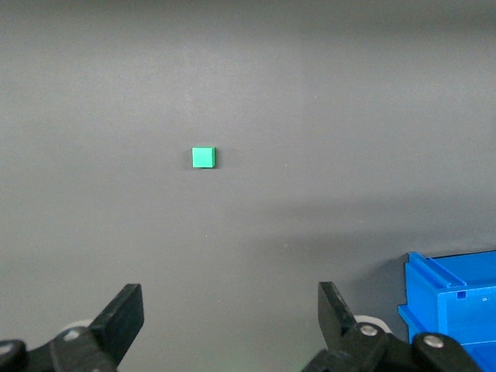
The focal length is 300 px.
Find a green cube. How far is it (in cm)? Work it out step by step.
Pixel: (204, 155)
Endpoints: (192, 157), (215, 157)
Span in pixels = 215 − 192 = 23 px
Physical span ≈ 4.2 cm
Distance = focal length × physical span / span in pixels = 300 × 4.2 / 23 = 54.8 cm
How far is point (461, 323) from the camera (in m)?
0.62
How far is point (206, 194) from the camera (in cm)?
59.1
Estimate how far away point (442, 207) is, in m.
0.59
